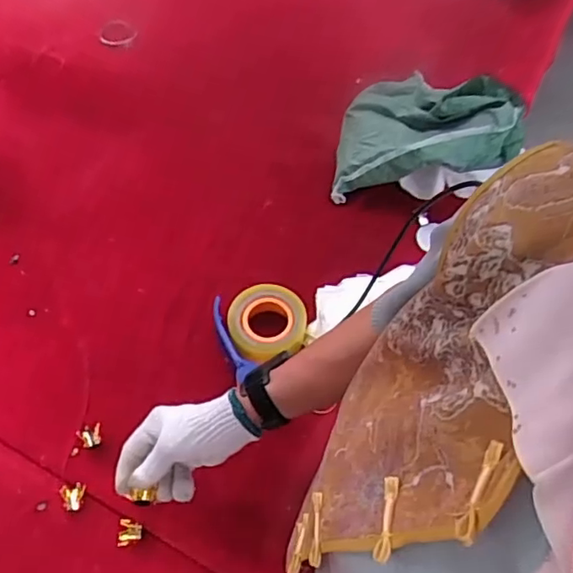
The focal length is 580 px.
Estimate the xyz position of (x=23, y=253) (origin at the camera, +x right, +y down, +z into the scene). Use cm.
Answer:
(-41.2, -5.2, 91.2)

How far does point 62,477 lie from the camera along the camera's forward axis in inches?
29.46

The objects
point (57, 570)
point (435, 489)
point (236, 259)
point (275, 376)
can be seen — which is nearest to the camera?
point (435, 489)

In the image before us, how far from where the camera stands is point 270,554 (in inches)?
27.81

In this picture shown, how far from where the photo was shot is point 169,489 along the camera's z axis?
0.651 m

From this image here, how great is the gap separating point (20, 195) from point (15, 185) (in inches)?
0.90

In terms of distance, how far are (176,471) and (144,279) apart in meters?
0.340

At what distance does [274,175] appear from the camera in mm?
1051

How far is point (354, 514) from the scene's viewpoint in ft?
1.173

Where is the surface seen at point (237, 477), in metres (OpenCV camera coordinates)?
(-0.062, 0.242, 0.739)

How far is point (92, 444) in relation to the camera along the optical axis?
0.753 metres

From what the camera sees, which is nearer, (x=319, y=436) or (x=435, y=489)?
(x=435, y=489)

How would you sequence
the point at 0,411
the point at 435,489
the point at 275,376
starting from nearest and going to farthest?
the point at 435,489, the point at 275,376, the point at 0,411

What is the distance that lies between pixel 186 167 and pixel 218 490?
22.95 inches

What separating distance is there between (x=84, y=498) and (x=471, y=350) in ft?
1.996

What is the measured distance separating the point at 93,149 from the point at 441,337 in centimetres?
88.1

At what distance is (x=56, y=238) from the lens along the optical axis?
92.4 cm

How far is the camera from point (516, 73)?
4.035 feet

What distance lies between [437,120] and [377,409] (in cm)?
67.8

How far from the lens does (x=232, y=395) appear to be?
0.623 metres

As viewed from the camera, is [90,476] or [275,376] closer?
[275,376]

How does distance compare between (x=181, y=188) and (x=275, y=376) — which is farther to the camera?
(x=181, y=188)

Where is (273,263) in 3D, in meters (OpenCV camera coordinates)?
(-0.020, -0.036, 0.913)
